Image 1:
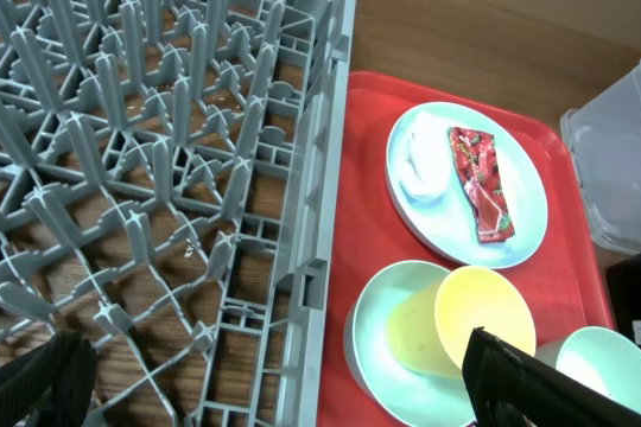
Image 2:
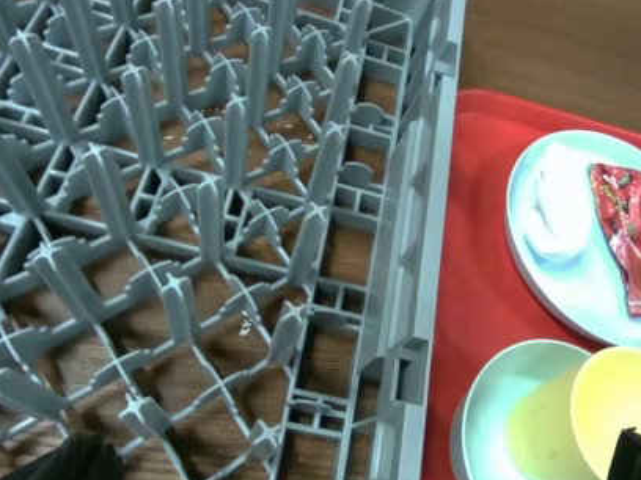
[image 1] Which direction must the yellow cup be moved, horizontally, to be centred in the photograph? left
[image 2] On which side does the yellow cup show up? right
